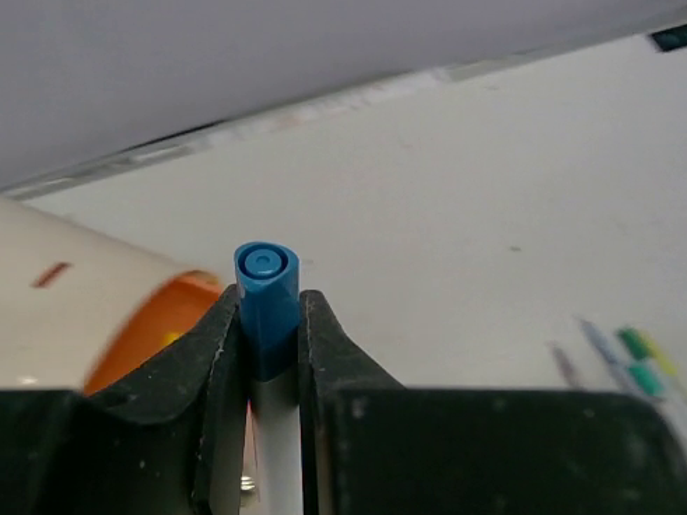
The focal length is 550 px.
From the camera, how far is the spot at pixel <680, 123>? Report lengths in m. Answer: 0.630 metres.
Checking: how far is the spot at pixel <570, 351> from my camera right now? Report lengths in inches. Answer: 20.6 inches.
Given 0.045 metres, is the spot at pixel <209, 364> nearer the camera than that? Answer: No.
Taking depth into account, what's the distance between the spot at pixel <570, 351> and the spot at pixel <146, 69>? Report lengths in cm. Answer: 49.2 centimetres.
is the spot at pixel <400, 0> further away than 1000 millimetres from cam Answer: No.
